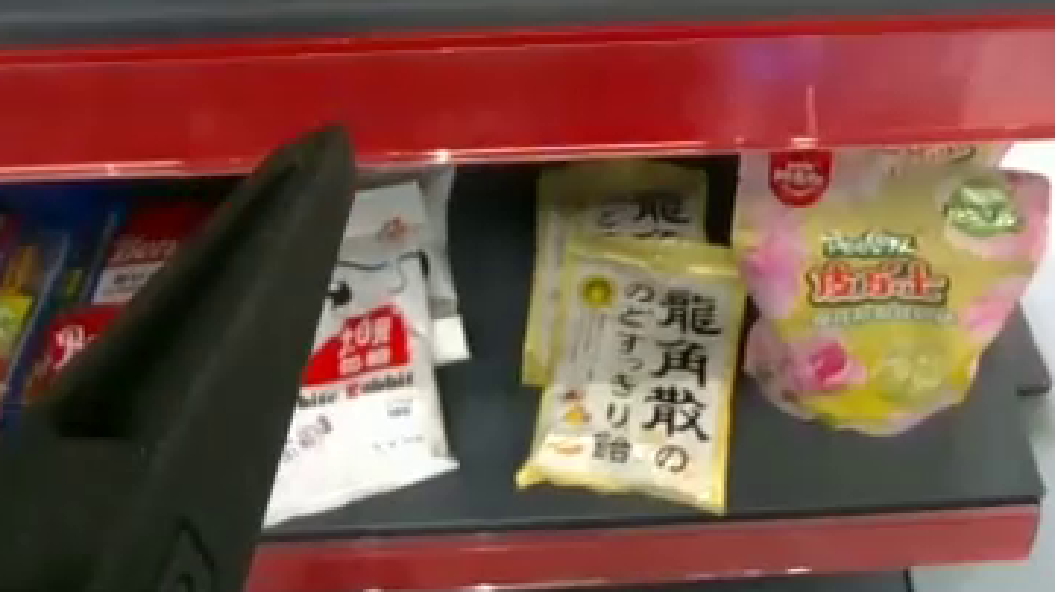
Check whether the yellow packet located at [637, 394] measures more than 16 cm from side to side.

Nope

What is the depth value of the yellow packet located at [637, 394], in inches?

About 25.0 in

